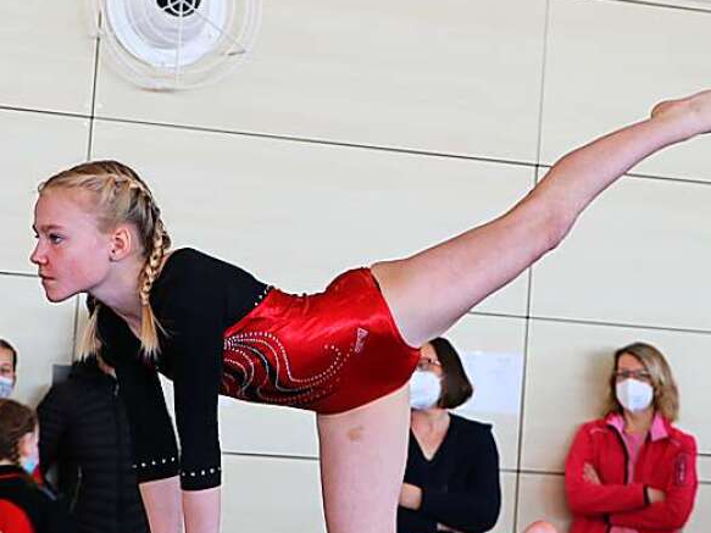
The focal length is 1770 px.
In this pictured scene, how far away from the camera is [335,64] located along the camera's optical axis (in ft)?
28.3

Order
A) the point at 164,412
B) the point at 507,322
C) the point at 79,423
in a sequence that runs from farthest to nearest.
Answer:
the point at 507,322 > the point at 79,423 > the point at 164,412

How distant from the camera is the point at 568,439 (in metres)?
8.98

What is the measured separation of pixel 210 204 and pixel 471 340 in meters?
1.49

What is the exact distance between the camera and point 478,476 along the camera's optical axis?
794 cm

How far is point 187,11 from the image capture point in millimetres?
8296

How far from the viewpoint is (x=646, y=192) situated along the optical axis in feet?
30.0

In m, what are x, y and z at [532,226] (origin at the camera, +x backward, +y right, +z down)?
(-4.31, 0.43, -0.10)

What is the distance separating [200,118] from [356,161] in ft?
2.67

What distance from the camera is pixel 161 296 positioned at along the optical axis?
408cm

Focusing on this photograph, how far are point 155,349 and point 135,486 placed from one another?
3.39 m

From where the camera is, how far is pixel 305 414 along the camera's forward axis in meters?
8.44

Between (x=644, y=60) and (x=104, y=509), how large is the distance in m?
3.76

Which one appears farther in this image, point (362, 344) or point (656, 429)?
point (656, 429)

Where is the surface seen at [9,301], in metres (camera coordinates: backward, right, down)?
(-8.00, -1.58, 0.16)

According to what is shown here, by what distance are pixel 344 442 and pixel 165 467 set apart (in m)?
0.46

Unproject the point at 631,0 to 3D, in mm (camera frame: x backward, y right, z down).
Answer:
(-9158, 1414, -1366)

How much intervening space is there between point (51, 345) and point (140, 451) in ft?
12.6

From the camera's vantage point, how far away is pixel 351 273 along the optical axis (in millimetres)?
4532

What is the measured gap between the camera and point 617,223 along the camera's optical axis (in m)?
9.08

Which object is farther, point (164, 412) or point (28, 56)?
point (28, 56)

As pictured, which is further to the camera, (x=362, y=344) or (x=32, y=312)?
(x=32, y=312)

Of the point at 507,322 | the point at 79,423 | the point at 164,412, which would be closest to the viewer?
the point at 164,412
